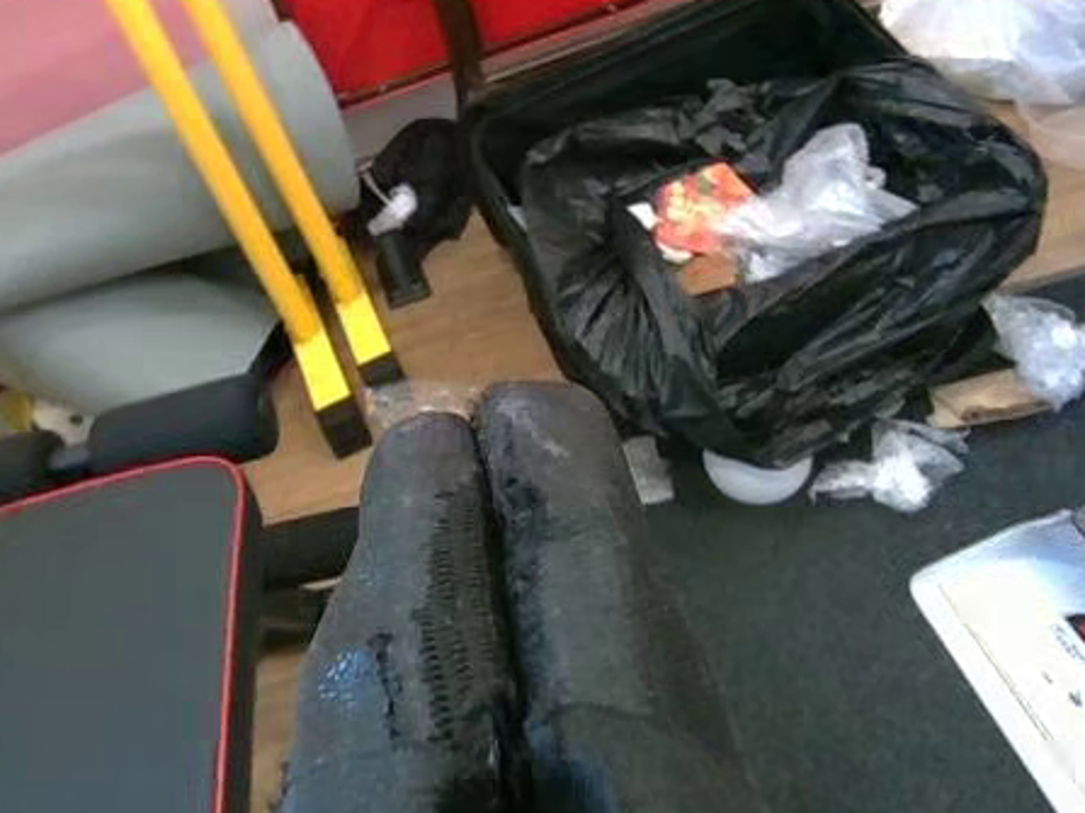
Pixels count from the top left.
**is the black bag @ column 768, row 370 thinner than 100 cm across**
Yes

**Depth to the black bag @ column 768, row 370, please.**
Roughly 38.7 in from the viewpoint.

